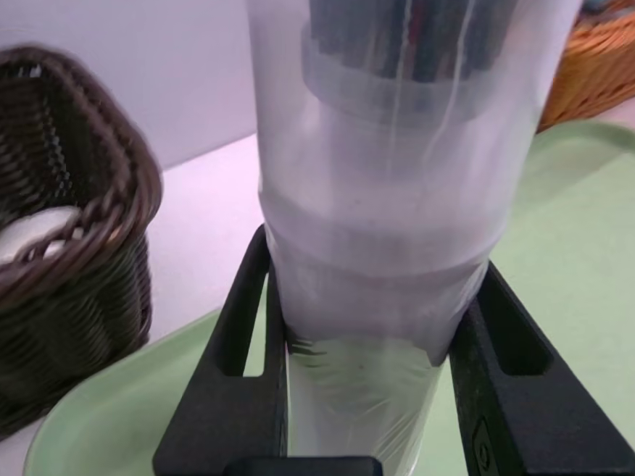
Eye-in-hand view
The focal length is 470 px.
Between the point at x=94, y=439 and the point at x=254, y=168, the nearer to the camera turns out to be the point at x=94, y=439.
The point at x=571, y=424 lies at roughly 6.8 cm from the camera.
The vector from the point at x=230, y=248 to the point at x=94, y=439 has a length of 12.5 cm.
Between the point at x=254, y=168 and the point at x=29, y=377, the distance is 20.8 cm.
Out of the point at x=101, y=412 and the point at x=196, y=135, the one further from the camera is the point at x=196, y=135.
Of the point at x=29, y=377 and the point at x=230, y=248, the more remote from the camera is the point at x=230, y=248.
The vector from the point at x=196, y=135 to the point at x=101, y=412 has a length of 21.7 cm.
